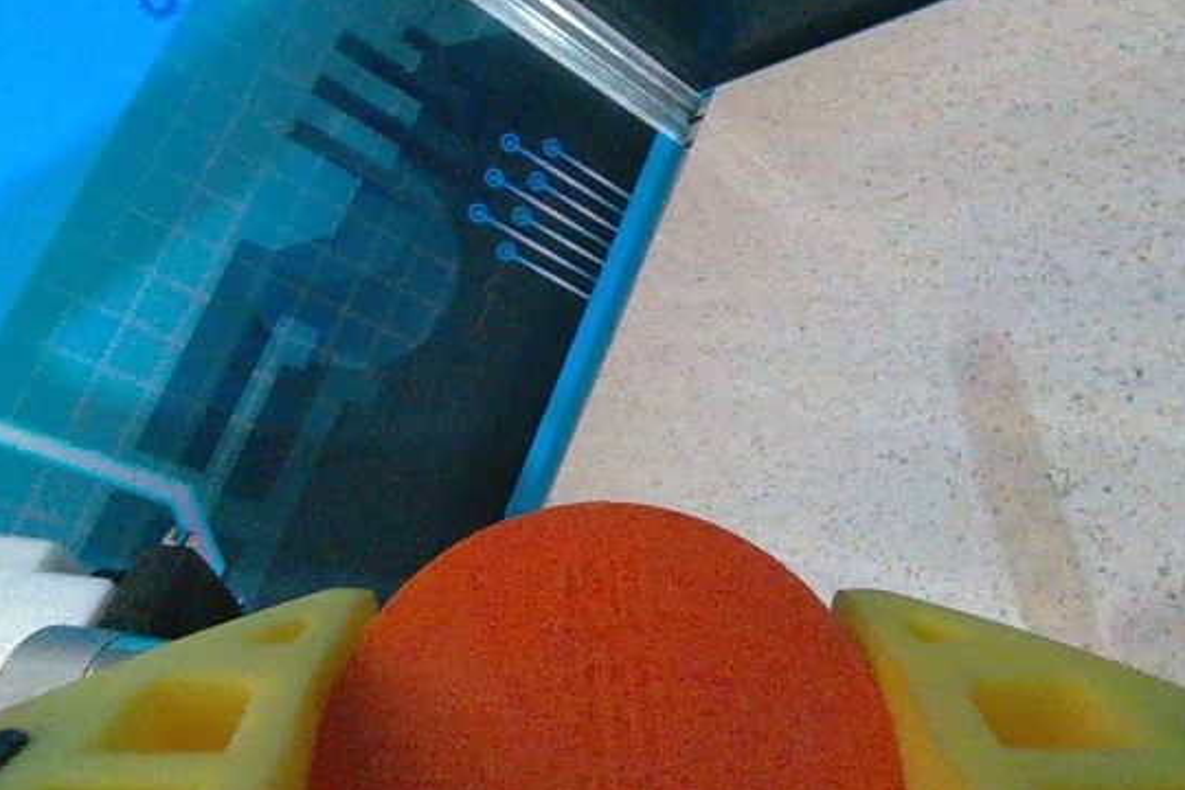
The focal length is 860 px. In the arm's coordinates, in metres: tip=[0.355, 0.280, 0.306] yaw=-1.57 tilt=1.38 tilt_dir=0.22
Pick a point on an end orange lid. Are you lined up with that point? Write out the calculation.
End orange lid: pixel (600, 670)
Where the gripper would land, going straight down: (608, 637)
Offset right in the picture ≈ 0.012 m
Offset up in the picture ≈ -0.012 m
Picture right, in the arm's axes = (cos(yaw), sin(yaw)) = (cos(-1.57), sin(-1.57)) = (0.001, -1.000)
Picture up, in the arm's axes = (-sin(yaw), cos(yaw)) = (1.000, 0.001)
Move = offset right × picture right + offset up × picture up = 0.012 × (0.001, -1.000) + (-0.012) × (1.000, 0.001) = (-0.012, -0.012) m
New position = tip + move = (0.355, 0.280) + (-0.012, -0.012) = (0.343, 0.268) m
Length of the move = √((-0.012)² + (-0.012)²) = 0.017 m
Lined up (within 0.02 m)? 0.017 < 0.02, so yes
